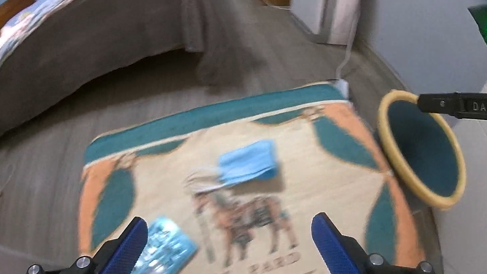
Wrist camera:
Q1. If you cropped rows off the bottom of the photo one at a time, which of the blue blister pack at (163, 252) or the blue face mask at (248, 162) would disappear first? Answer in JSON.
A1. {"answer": "the blue blister pack"}

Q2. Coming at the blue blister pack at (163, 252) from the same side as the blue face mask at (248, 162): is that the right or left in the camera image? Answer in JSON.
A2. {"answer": "right"}

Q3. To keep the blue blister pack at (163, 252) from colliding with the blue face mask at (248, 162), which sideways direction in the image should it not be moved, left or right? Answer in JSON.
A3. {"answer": "right"}

